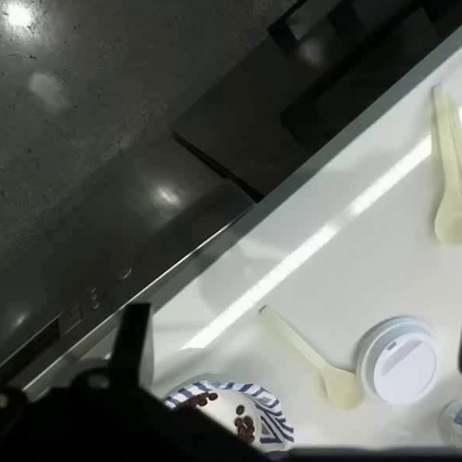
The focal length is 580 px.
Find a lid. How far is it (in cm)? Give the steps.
Pixel: (398, 355)
Edge pixels: (391, 402), (404, 317)
Apparent span = √((404 - 391)² + (402 - 317)²) = 86 px
Real span ≈ 8.4 cm
Distance from the camera = focal length × real span / apparent span = 580 × 8.4 / 86 = 56.7 cm
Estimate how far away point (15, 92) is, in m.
1.22
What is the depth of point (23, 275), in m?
1.34
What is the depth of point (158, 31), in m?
1.23
